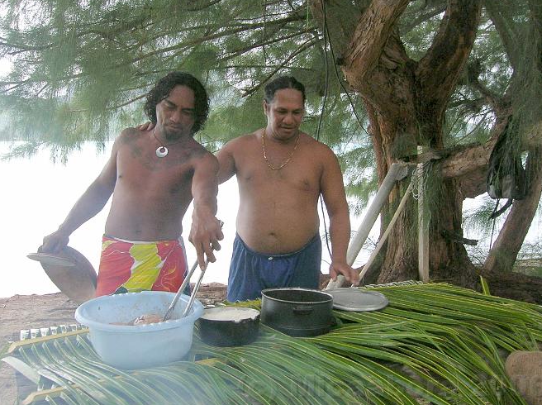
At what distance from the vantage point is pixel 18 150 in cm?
402

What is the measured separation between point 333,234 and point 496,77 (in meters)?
2.31

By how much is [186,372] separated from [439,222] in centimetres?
281

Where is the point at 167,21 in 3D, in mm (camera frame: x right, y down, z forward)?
(-497, -866, 2422)

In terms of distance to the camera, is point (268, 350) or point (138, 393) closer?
point (138, 393)

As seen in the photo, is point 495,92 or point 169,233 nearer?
point 169,233

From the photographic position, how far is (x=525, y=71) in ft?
8.21

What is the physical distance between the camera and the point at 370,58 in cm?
245

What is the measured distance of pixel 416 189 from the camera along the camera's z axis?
311cm

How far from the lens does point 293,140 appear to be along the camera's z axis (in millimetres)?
2609

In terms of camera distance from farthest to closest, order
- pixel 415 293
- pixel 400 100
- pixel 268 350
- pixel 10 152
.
pixel 10 152 → pixel 400 100 → pixel 415 293 → pixel 268 350

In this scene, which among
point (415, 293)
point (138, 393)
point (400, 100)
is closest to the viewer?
point (138, 393)

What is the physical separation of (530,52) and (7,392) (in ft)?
10.8

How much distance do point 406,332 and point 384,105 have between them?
2300 millimetres

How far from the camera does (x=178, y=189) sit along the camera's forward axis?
7.29 ft

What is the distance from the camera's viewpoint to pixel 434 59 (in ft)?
10.5

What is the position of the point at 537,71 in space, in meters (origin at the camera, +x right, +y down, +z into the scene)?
(1.26, -0.62, 2.39)

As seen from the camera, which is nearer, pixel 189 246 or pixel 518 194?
pixel 518 194

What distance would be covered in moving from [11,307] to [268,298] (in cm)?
424

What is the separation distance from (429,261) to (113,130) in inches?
97.4

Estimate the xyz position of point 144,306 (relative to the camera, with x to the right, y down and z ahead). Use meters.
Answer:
(-0.30, 0.24, 1.18)

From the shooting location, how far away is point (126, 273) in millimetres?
2124

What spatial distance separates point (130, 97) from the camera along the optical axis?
3.68 metres
